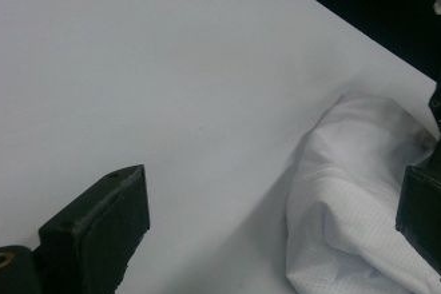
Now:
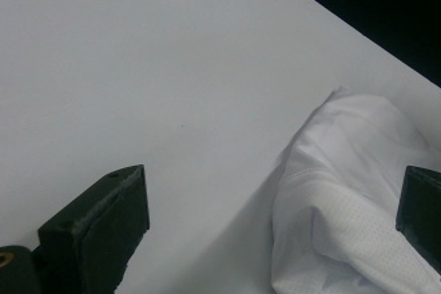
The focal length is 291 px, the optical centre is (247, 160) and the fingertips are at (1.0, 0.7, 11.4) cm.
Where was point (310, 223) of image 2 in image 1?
[321, 218]
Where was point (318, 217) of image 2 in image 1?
[328, 212]
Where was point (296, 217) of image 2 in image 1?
[307, 212]
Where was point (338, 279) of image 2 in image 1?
[350, 272]
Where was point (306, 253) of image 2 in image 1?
[318, 246]
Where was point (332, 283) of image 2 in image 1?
[343, 275]
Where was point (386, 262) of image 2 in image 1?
[394, 254]
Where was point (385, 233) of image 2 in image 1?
[390, 227]
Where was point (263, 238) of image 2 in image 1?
[278, 232]
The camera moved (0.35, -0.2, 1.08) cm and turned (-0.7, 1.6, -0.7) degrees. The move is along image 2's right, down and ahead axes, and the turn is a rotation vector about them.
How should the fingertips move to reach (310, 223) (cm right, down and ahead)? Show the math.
In image 1: (321, 218)
Lens distortion: small
Without the rotation = (321, 218) rotated by (0.7, -1.6, 0.7) degrees = (312, 215)
Shift in y = 215 − 223 = -8 px, too small to triangulate
Depth ≈ 13.8 cm
Right of the camera = (x − centre x) × depth / focal length = (310 − 247) × 13.8 / 291 = 3.0 cm
Down from the camera = (y − centre y) × depth / focal length = (223 − 160) × 13.8 / 291 = 3.0 cm
Offset = (right, down, depth) − fingertips = (3.0, 3.0, 13.8) − (1.0, 0.7, 11.4) = (2.0, 2.3, 2.4) cm
If I closed now, would that point be between the fingertips? no
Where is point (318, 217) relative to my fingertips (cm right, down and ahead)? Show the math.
In image 1: (328, 212)
Lens distortion: small
Without the rotation = (328, 212) rotated by (0.7, -1.6, 0.7) degrees = (319, 209)
Shift in y = 209 − 217 = -8 px, too small to triangulate
Depth ≈ 13.3 cm
Right of the camera = (x − centre x) × depth / focal length = (318 − 247) × 13.3 / 291 = 3.2 cm
Down from the camera = (y − centre y) × depth / focal length = (217 − 160) × 13.3 / 291 = 2.6 cm
Offset = (right, down, depth) − fingertips = (3.2, 2.6, 13.3) − (1.0, 0.7, 11.4) = (2.2, 1.9, 1.9) cm
If I closed now, would that point be between the fingertips? no
